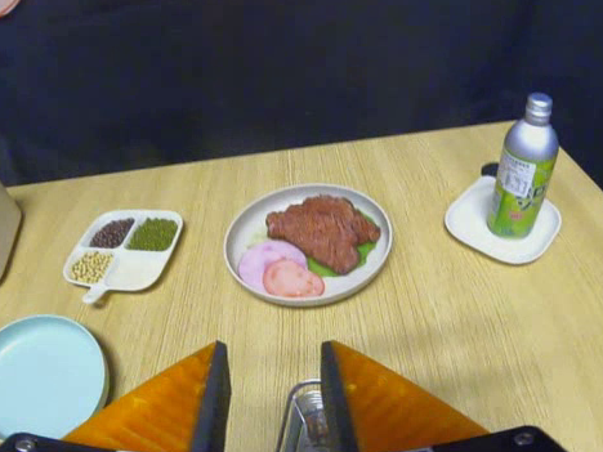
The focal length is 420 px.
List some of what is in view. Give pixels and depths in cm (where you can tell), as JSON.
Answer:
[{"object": "bottle", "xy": [525, 182], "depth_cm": 41.3}, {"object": "wooden table", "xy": [572, 340], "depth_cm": 36.3}, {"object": "light blue plate", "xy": [35, 375], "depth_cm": 39.7}, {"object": "wire cutlery holder", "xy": [300, 442]}]

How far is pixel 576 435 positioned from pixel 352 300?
0.302 m

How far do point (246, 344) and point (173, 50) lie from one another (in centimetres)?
56.2

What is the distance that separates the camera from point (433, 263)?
18.99 inches

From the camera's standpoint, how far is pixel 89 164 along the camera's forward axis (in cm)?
86.7

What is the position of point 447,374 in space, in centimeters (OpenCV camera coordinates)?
(14.2, 16.8, 37.1)

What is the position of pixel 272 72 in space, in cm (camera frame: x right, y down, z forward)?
(-4.8, -30.2, 68.2)

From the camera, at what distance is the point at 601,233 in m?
0.463

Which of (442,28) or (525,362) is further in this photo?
(442,28)

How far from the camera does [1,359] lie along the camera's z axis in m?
0.408

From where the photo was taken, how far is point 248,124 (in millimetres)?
770

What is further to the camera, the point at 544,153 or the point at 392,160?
the point at 392,160

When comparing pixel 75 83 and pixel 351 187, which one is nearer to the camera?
pixel 351 187

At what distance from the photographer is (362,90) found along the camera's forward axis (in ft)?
2.319

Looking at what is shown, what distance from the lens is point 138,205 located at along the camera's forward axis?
0.657 m

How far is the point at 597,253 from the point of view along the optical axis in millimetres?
441

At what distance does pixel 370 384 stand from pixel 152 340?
15.24 inches

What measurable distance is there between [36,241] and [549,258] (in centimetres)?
76.0
